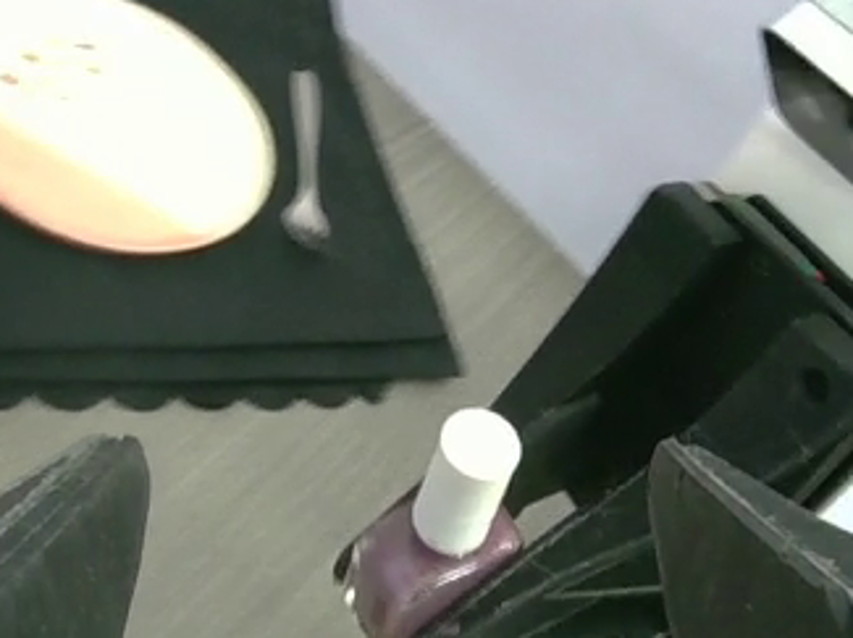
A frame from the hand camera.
If the fork @ (303, 216) got shoved away from the cap @ (478, 452), would it move to the right from the camera's view?
No

If an ultrasonic sensor beside the lens pinged both, which echo would return first: the fork @ (303, 216) or the cap @ (478, 452)?
The cap

If the photo were cut vertically halfway between the polish bottle @ (444, 539) and the fork @ (303, 216), would the polish bottle @ (444, 539) be on the left or right piece?
Right

Stretching a string straight from the camera to each, which of the cap @ (478, 452) or the fork @ (303, 216) needs more string?
The fork

